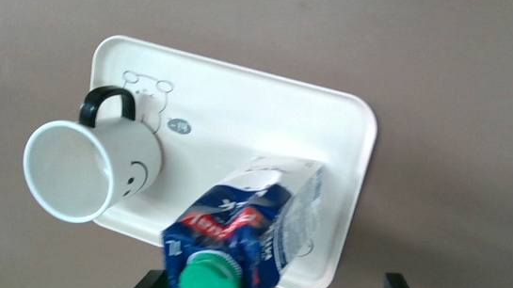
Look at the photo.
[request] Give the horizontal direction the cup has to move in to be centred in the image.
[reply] right
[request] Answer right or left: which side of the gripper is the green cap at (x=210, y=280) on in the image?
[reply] left
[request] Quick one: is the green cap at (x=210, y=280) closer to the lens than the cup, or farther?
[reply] closer
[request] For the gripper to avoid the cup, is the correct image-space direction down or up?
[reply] down
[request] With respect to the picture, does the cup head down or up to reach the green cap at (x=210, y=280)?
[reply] down
